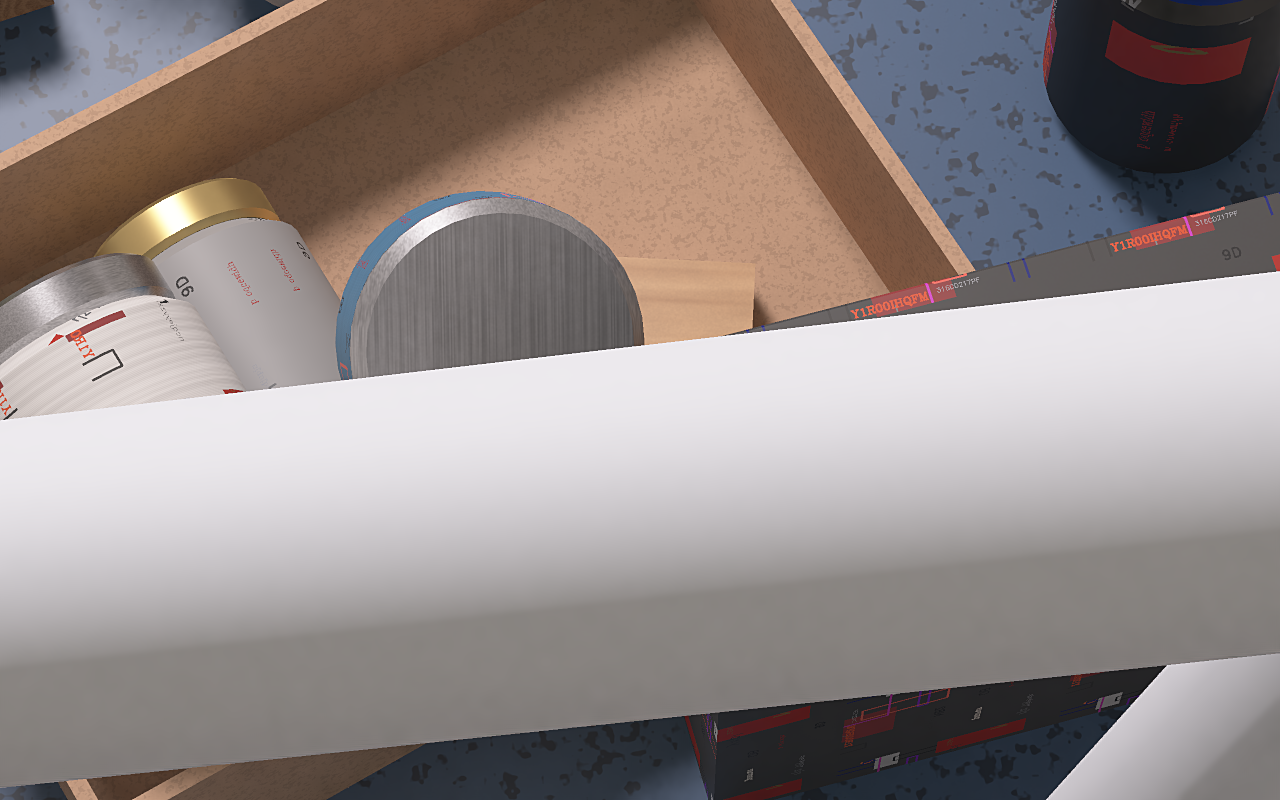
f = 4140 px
Camera distance of the spot at 268,458, in mm? Close to 691 millimeters.
Measured from the camera, is the spot at 78,135 farther than the spot at 331,403? (yes/no) yes
Estimate, in the real 3D scene, the distance from the spot at 331,403 to the spot at 539,299. Measure in mm. Somewhere around 470 millimeters.
I want to know how far the spot at 284,374 is from the camera. Measure in mm. It's 1200 millimeters away.
How far off is the spot at 539,299 from whoever took this picture, in mm? Maybe 1168 millimeters.
